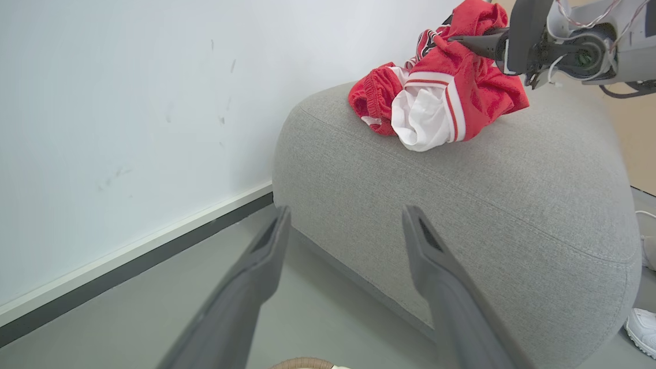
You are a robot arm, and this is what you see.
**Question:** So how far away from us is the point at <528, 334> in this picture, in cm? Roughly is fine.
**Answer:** 31

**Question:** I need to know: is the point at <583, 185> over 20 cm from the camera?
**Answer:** Yep

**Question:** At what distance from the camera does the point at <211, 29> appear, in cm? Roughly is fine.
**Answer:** 45

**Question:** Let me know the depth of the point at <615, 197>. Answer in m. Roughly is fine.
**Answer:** 0.33

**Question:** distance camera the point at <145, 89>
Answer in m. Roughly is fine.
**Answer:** 0.42

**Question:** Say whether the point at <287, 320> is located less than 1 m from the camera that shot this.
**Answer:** Yep

